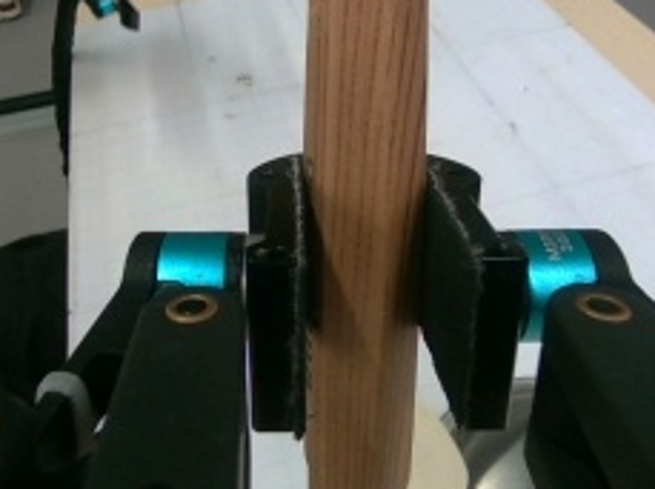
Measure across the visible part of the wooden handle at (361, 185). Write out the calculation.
True span ≈ 1.6 cm
Edge pixels: (309, 185), (421, 186)
Span in pixels = sqrt((421 - 309)^2 + (186 - 185)^2) = 112 px
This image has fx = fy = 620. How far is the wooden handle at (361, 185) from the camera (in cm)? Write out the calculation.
Distance = focal length * true span / span in pixels = 620 * 1.6 / 112 = 8.9 cm
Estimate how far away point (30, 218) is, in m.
1.37
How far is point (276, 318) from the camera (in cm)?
7.7
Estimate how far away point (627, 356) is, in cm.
6.1
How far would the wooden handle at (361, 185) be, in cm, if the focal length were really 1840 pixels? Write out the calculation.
Distance = focal length * true span / span in pixels = 1840 * 1.6 / 112 = 26.3 cm
